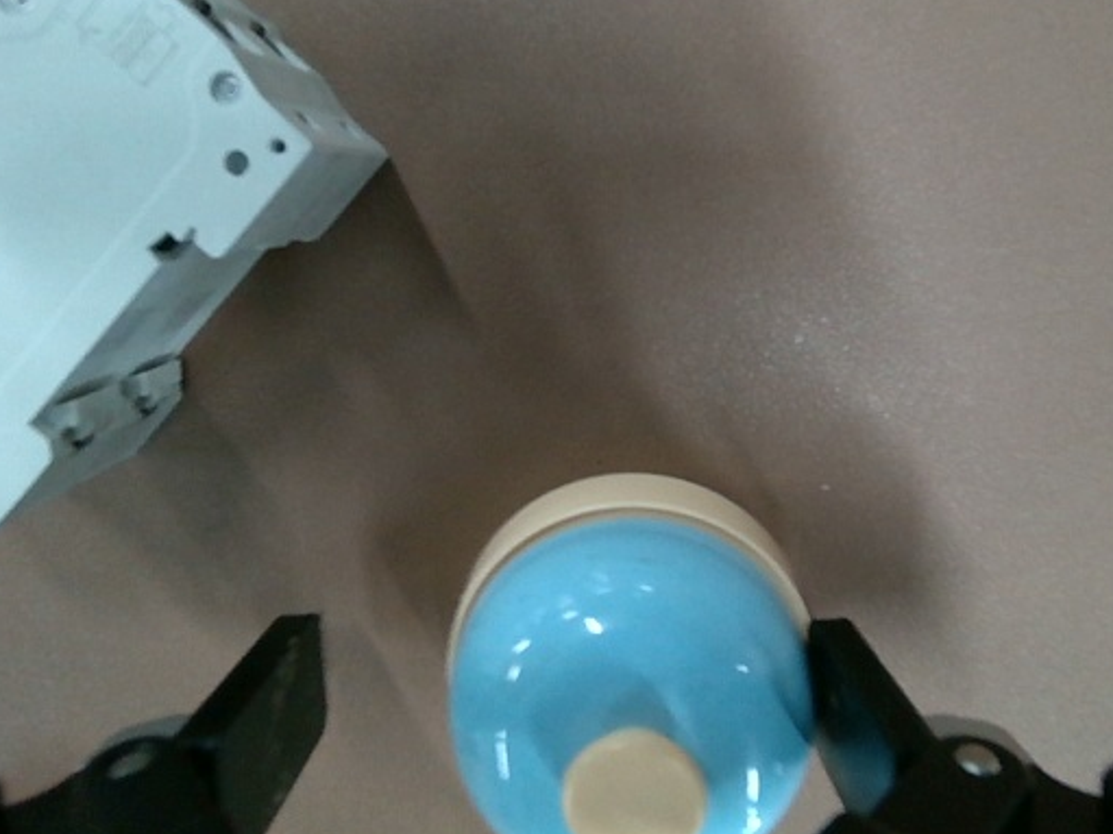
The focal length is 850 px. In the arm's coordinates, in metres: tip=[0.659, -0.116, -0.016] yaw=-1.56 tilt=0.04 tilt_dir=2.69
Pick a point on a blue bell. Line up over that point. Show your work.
Blue bell: pixel (628, 667)
Going straight down, the gripper lands at: (565, 628)
Gap right in the image ~ 0.012 m
Gap up in the image ~ 0.018 m, ignoring height (the point only appears below the landing spot because of the viewpoint)
Image right, in the arm's axes = (cos(yaw), sin(yaw)) = (cos(-1.56), sin(-1.56)) = (0.011, -1.000)
Image up, in the arm's axes = (-sin(yaw), cos(yaw)) = (1.000, 0.011)
Move = gap right * image right + gap up * image up = 0.012 * (0.011, -1.000) + 0.018 * (1.000, 0.011) = (0.018, -0.012) m
Goal = tip + move = (0.659, -0.116) + (0.018, -0.012) = (0.677, -0.128) m
Distance to move = sqrt(0.018**2 + (-0.012)**2) = 0.022 m
Lined up before moving (within 0.02 m)? 0.022 >= 0.02, so no
